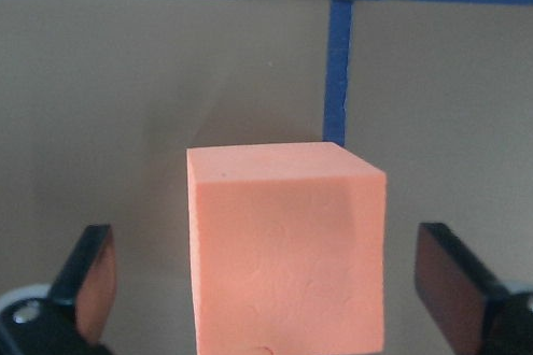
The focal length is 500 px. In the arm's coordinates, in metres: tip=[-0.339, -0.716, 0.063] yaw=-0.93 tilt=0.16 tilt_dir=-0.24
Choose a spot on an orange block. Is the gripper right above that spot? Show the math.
Orange block: at (286, 216)
Going straight down, the gripper lands at: (263, 237)
Error right in the picture ≈ 0.007 m
Error up in the picture ≈ 0.007 m
Picture right, in the arm's axes = (cos(yaw), sin(yaw)) = (cos(-0.93), sin(-0.93)) = (0.598, -0.802)
Picture up, in the arm's axes = (-sin(yaw), cos(yaw)) = (0.802, 0.598)
Move = error right * picture right + error up * picture up = 0.007 * (0.598, -0.802) + 0.007 * (0.802, 0.598) = (0.010, -0.001) m
Goal = tip + move = (-0.339, -0.716) + (0.010, -0.001) = (-0.329, -0.717) m
Distance to move = sqrt(0.010^2 + (-0.001)^2) = 0.010 m
Lined up (within 0.02 m)? 0.010 < 0.02, so yes
